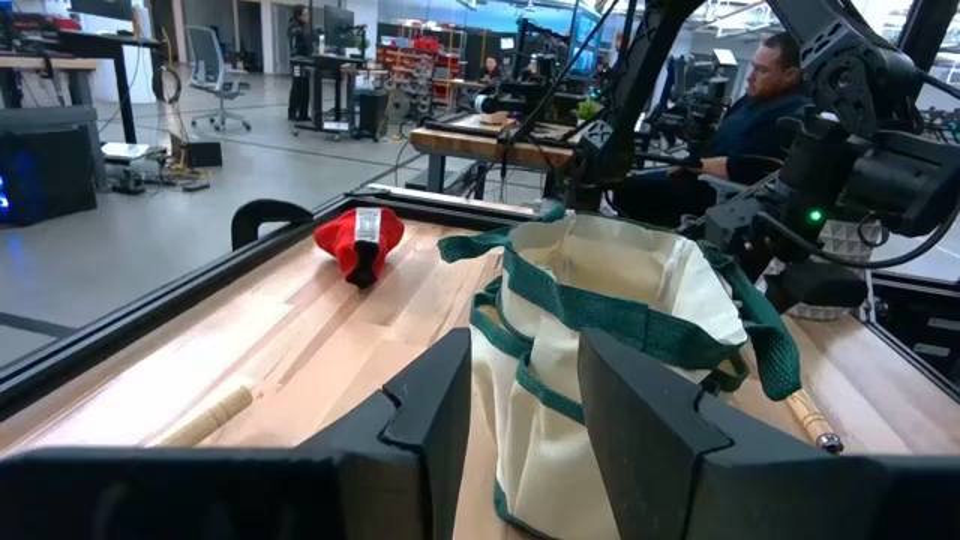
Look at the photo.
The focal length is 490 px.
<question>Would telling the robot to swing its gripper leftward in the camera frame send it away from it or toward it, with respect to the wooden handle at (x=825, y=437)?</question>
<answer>Away from it</answer>
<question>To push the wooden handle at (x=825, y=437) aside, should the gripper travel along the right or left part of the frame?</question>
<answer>Right</answer>
